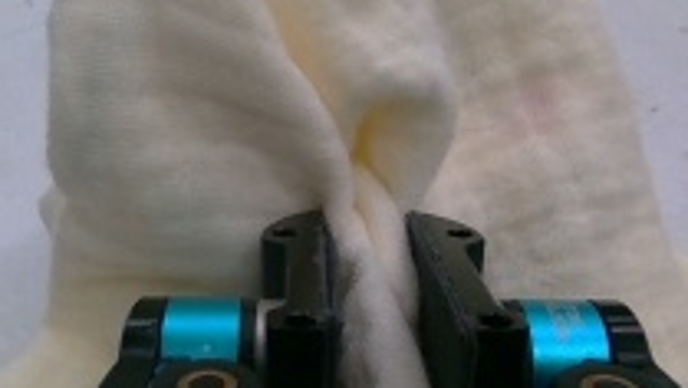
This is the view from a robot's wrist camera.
pixel 406,152 vs pixel 166,300, which is further away -> pixel 406,152
how far behind pixel 169,67, depth-wise, is pixel 502,27? -> around 1.0 inches
Give me the range from the camera to pixel 403,225. -> around 4.5 inches
Judging from the image, how far is pixel 406,152 from pixel 502,27? -> around 1.0 inches
Pixel 577,54: more than 3.9 inches from the lens or not? -> yes
Pixel 83,356 is how far from the camera? -> around 4.9 inches
distance pixel 166,300 and pixel 83,356 -> around 2.0 inches
